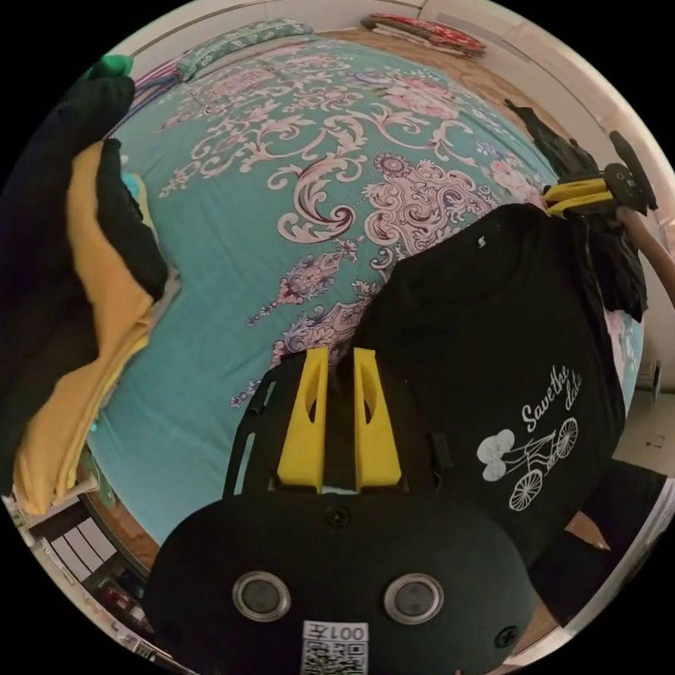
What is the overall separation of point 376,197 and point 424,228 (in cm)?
6.4

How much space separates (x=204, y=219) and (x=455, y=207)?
306mm

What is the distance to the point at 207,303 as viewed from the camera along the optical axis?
202 mm

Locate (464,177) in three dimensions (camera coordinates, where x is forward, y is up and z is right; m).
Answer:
(0.215, 0.226, 0.172)

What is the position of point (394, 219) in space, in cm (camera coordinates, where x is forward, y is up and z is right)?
(20.6, 12.8, 6.0)

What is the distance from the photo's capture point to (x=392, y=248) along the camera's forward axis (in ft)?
0.67

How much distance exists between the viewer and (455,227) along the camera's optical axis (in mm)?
205

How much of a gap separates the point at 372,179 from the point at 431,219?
0.08 metres

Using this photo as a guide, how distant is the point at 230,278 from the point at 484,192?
34.5 cm

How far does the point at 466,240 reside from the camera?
7.90 inches

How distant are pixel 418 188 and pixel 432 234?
69mm

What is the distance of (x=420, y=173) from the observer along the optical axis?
214mm

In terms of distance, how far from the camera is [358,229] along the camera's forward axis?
8.09 inches

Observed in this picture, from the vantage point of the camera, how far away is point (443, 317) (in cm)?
20.0

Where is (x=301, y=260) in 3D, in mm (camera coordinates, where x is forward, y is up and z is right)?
(204, 77, -36)

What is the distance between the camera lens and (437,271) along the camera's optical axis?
203 mm

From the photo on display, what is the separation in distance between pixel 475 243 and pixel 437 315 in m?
0.10

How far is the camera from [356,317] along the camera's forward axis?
198 millimetres
